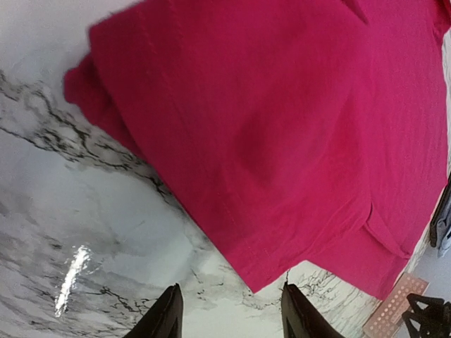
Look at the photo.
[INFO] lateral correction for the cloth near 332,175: 68 mm to the right
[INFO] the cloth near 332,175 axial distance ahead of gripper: 73 mm
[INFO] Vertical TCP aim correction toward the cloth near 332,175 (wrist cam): up
